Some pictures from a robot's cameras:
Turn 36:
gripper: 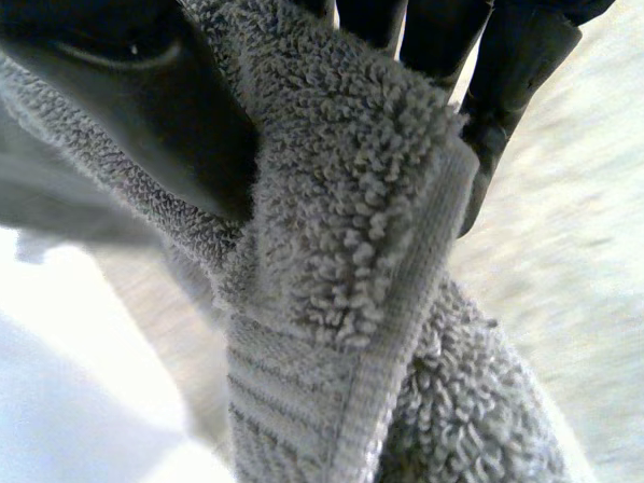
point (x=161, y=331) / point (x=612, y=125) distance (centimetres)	75
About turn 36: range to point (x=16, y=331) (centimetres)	49
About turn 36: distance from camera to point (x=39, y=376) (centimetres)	46
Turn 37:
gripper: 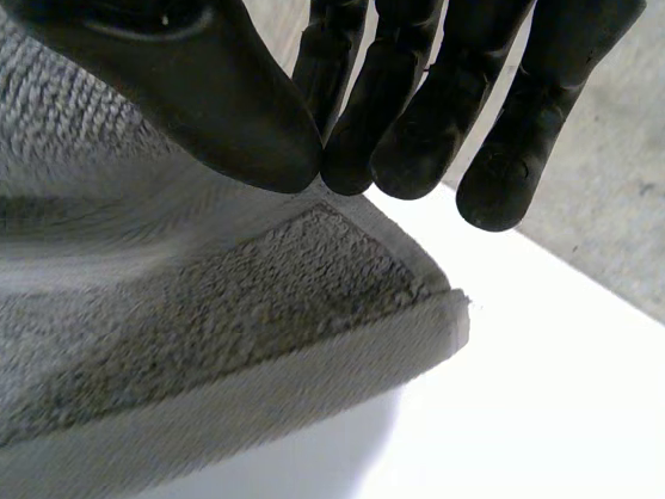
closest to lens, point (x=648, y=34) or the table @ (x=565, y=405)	table @ (x=565, y=405)
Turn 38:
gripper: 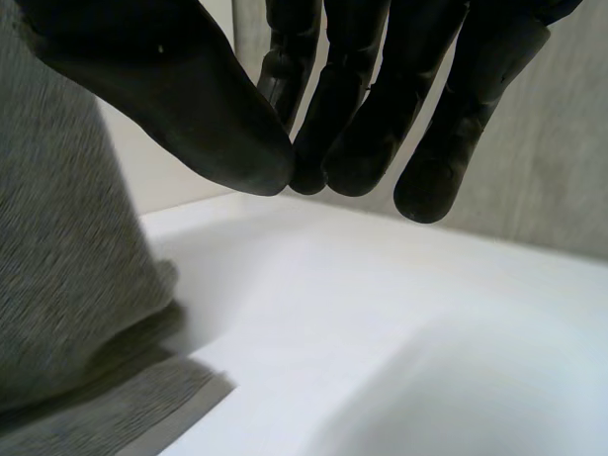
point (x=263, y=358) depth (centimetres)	33
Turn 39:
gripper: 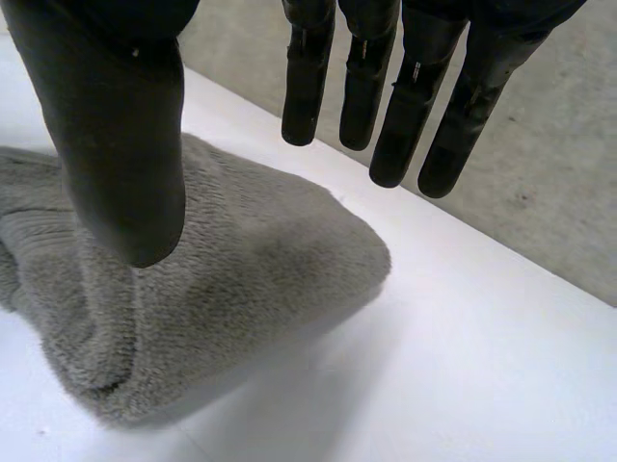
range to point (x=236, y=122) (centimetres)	65
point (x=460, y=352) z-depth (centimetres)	33
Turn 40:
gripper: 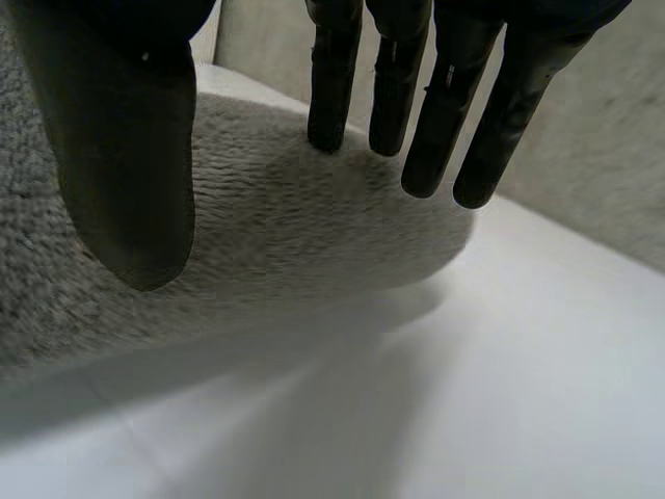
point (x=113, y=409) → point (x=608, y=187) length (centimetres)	56
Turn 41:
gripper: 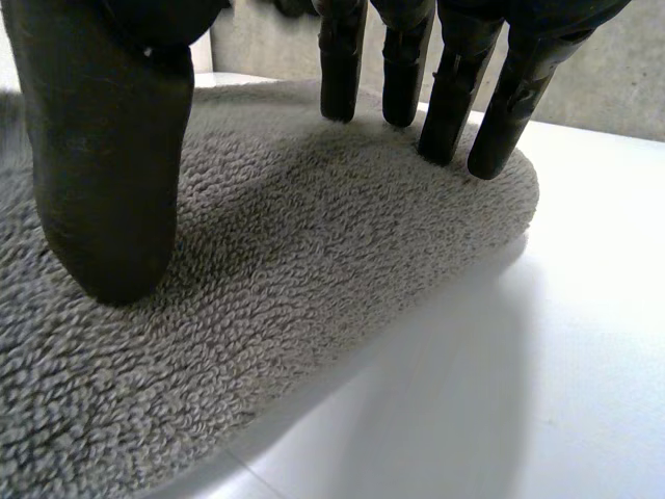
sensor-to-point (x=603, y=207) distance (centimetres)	29
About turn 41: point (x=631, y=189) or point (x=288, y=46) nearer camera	point (x=631, y=189)
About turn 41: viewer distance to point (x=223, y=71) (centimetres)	79
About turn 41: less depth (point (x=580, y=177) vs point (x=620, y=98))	point (x=580, y=177)
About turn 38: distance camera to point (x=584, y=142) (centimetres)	47
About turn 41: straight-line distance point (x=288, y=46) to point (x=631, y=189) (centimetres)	56
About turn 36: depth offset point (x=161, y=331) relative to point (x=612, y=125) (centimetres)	12
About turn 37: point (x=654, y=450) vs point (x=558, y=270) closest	point (x=654, y=450)
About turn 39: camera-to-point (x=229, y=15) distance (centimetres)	76
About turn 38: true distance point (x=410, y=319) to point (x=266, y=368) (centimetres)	15
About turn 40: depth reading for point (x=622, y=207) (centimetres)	49
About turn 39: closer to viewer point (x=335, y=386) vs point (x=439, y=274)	point (x=335, y=386)
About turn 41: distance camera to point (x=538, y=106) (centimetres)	51
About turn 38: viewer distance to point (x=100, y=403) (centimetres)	28
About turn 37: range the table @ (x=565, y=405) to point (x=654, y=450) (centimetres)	6
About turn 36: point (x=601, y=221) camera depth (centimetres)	55
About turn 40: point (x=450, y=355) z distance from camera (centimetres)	25
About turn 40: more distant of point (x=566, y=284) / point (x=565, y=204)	point (x=565, y=204)
